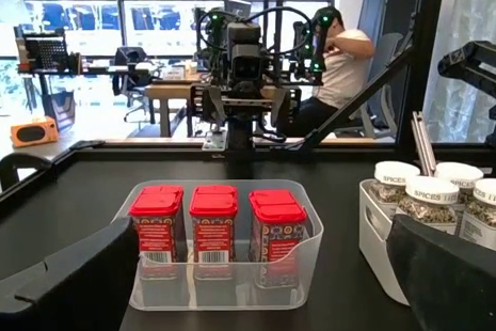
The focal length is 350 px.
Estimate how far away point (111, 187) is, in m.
0.52
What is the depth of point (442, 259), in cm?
8.1
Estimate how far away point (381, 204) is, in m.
0.34
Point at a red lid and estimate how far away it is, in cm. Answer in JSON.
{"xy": [210, 204], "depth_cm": 32.9}
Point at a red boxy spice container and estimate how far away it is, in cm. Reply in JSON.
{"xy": [278, 214], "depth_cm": 31.3}
